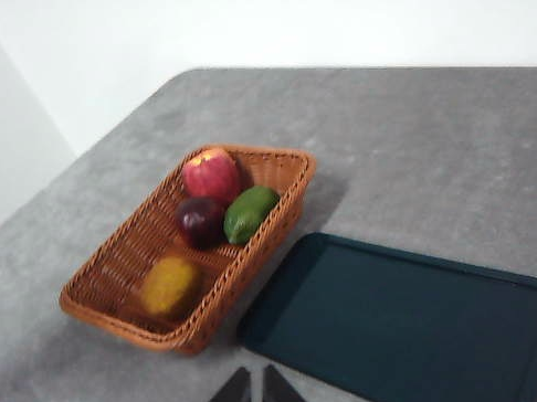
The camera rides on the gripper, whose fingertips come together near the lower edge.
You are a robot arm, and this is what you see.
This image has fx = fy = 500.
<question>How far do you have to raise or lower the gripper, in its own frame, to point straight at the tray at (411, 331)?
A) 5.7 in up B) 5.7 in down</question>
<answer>B)</answer>
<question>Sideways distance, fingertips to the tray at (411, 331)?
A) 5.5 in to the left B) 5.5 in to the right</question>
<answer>B)</answer>
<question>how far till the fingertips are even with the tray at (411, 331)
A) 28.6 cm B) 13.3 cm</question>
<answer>A)</answer>
